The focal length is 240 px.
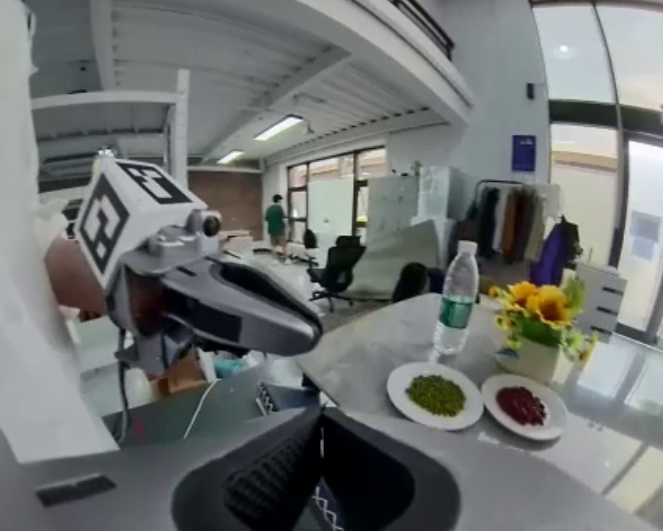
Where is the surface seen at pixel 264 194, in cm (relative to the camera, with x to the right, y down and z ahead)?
(-182.3, -199.8, 631.7)

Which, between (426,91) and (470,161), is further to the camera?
(470,161)

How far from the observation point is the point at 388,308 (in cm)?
69.5

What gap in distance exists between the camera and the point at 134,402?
1.08 metres

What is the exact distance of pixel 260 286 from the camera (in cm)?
19.9

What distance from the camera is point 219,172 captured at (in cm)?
549.3

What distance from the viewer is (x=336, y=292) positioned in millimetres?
3180

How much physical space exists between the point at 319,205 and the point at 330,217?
498 millimetres

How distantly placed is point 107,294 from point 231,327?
0.325 ft

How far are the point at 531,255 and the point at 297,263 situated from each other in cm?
473.6

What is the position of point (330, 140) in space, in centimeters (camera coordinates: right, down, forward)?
(-0.4, -265.5, 478.2)

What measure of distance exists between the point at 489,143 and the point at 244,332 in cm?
382.4

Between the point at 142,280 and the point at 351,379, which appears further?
the point at 351,379

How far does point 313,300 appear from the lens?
3.50 metres

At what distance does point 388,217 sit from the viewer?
3.62 meters

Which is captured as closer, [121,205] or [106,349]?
[121,205]

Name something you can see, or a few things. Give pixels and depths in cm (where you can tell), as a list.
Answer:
- small blue sign [522,153]: 245.7 cm
- windows [641,132]
- white wall [495,68]

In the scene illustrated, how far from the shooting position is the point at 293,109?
325.2cm
